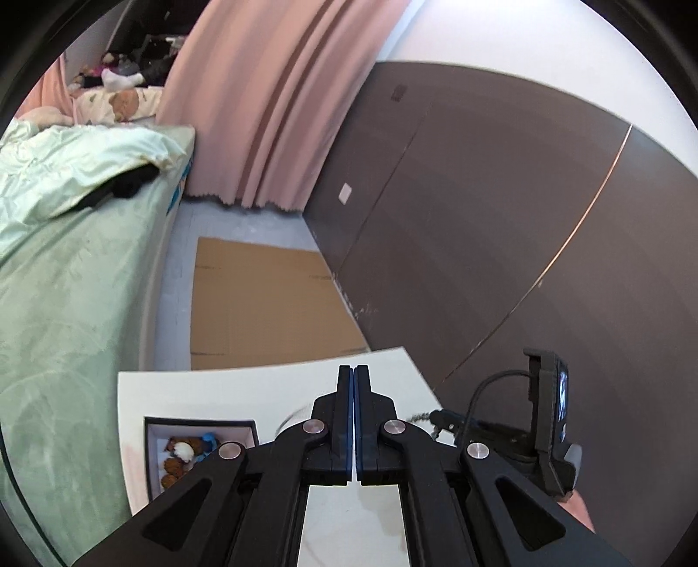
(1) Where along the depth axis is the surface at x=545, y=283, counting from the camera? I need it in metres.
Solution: 0.542 m.
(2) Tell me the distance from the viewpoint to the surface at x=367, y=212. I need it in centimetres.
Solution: 117.1 cm.
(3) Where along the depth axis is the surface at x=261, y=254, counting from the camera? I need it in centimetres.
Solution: 126.4 cm.
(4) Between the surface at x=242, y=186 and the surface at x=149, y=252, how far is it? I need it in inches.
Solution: 43.2 in.
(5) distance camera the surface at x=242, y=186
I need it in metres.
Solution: 1.373 m.
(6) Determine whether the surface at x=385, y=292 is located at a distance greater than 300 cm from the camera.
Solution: No.
